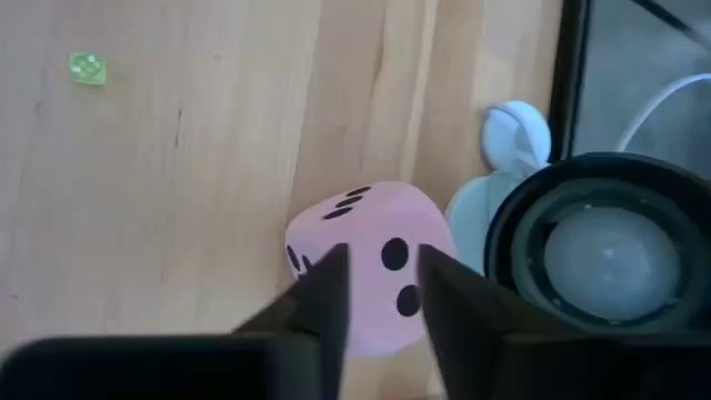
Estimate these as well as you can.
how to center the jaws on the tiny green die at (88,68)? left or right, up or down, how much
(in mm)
156 to the left, then 55 up
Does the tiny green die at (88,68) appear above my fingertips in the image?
yes
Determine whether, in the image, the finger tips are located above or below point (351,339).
above
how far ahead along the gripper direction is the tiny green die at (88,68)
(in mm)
111
